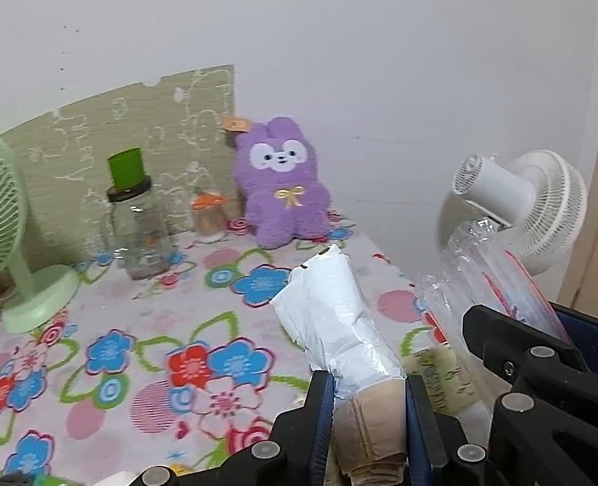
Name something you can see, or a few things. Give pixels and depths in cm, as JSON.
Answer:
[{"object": "white wall", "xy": [361, 25], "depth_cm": 57.8}, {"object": "white plastic bag", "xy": [331, 313], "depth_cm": 12.4}, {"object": "rolled beige cloth", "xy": [373, 442], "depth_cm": 9.3}, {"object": "flowered tablecloth", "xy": [126, 366], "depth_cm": 36.2}]

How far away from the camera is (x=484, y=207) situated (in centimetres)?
64.2

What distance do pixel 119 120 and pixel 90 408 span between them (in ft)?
1.468

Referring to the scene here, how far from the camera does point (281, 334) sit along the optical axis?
0.385 m

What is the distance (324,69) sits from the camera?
0.604 metres

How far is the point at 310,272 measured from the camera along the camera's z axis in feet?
0.446

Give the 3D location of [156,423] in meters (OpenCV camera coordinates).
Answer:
(-0.141, 0.161, 0.292)

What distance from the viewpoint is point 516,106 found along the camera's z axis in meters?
0.735

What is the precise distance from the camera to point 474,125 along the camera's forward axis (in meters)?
0.731

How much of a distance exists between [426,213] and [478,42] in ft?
1.399

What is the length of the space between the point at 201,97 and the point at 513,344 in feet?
1.974

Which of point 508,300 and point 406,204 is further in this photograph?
point 406,204

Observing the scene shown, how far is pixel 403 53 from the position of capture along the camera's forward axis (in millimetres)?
622

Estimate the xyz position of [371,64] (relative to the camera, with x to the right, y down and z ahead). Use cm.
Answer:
(12.3, -34.2, 61.9)

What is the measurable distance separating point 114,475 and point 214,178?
509 mm

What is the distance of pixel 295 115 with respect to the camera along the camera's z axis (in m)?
0.630

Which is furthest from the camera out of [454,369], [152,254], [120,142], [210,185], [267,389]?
[210,185]

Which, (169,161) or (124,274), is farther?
(169,161)
